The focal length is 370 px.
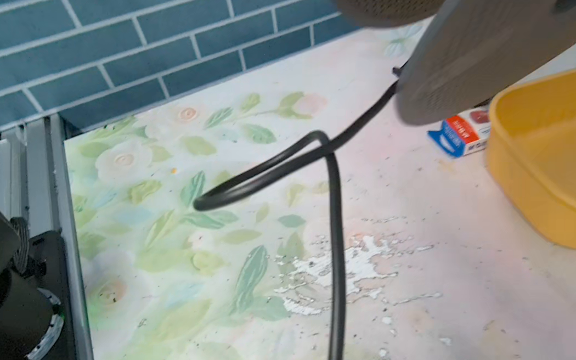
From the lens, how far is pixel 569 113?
392 millimetres

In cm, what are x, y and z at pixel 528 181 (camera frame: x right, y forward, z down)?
(21.1, 30.4, 0.1)

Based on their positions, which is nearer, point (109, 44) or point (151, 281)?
point (151, 281)

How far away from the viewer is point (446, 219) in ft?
1.140

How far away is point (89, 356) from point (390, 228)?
28.1cm

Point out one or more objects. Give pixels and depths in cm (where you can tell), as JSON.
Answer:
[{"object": "table", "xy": [192, 319], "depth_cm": 32.2}, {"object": "cord", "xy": [335, 263]}]

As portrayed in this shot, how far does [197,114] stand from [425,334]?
1.235 feet

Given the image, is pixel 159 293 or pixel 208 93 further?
pixel 208 93

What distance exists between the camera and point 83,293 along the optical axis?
1.173 feet

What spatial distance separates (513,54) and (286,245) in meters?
0.254

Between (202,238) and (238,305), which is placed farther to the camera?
(202,238)

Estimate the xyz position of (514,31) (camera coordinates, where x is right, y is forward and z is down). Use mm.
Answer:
(79, 124, -48)

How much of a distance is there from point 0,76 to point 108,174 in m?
0.180

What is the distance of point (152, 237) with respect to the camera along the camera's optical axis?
38.8 cm

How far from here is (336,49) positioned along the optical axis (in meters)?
0.573

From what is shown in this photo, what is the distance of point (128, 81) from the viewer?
22.09 inches

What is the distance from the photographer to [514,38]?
0.131 m

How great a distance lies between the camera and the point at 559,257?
0.996ft
